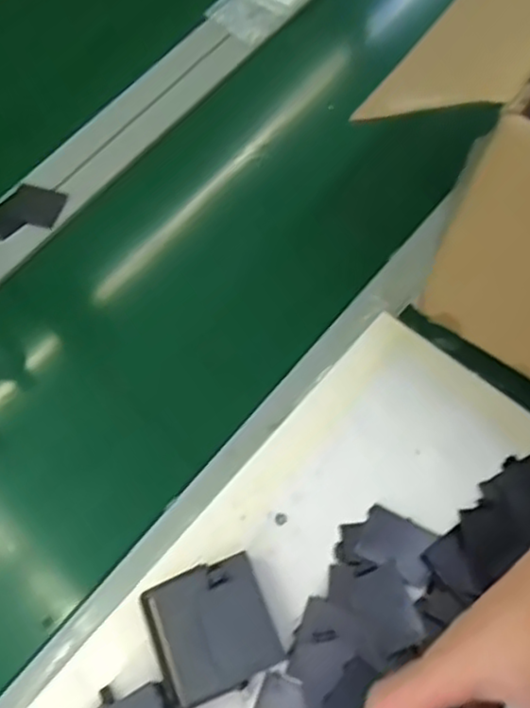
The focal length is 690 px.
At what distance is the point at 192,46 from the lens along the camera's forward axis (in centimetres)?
81.5

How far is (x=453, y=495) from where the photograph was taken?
577 millimetres

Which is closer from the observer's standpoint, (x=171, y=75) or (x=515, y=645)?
(x=515, y=645)

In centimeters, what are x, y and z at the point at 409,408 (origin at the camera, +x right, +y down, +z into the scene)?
(12.8, 4.8, 61.5)

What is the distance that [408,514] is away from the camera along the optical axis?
0.581 meters

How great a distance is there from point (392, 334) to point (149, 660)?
0.346 meters

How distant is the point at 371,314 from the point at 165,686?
1.177 ft

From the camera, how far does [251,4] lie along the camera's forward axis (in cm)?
82.9

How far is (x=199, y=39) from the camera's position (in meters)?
0.821

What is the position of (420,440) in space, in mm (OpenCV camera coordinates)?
(135, 75, 604)

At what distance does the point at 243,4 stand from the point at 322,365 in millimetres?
484

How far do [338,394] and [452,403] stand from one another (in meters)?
0.100

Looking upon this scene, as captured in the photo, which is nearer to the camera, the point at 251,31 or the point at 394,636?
the point at 394,636

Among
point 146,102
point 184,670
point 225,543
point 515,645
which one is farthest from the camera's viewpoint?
point 146,102

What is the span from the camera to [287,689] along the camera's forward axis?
532 mm

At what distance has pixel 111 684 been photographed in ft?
1.780

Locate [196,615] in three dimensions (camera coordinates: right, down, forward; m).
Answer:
(-0.052, 0.197, 0.525)

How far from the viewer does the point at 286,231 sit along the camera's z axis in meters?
1.044

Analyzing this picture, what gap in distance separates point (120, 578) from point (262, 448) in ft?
0.537

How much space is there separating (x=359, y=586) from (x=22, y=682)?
0.289 meters

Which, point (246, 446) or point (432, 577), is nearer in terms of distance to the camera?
point (432, 577)

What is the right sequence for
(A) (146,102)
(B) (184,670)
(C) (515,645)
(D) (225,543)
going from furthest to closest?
1. (A) (146,102)
2. (D) (225,543)
3. (B) (184,670)
4. (C) (515,645)

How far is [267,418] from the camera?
2.061 feet
